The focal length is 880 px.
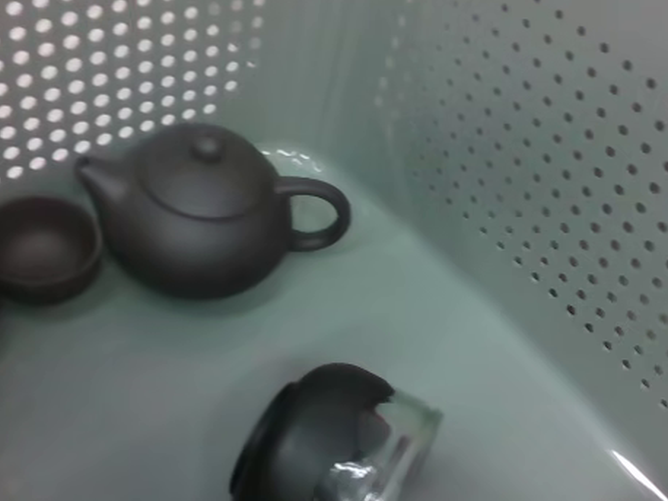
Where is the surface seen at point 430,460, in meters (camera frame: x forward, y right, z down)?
(0.352, 0.039, 0.085)

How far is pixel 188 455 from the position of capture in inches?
13.10

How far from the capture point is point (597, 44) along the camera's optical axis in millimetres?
304

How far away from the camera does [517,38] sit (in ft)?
1.085

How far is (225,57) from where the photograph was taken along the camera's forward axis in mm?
384

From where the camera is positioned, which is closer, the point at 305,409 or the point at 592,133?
the point at 305,409

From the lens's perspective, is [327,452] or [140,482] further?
[140,482]

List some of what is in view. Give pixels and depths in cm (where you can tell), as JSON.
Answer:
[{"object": "storage bin", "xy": [543, 155], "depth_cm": 34.5}, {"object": "glass cup", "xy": [331, 482]}, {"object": "dark brown teapot", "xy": [200, 211], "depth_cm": 34.2}]

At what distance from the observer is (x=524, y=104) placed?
34.2 cm

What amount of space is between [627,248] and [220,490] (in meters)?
0.176

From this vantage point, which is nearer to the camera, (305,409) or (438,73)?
(305,409)

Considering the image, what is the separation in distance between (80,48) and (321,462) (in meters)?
0.179

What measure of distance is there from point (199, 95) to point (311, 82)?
0.183 feet

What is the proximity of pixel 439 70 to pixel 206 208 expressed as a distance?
114 mm

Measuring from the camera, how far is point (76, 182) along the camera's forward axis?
1.239 feet

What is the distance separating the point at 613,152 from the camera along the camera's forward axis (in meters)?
0.322

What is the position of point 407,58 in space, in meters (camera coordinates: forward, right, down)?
(0.383, 0.031, -0.082)

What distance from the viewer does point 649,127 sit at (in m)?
0.303
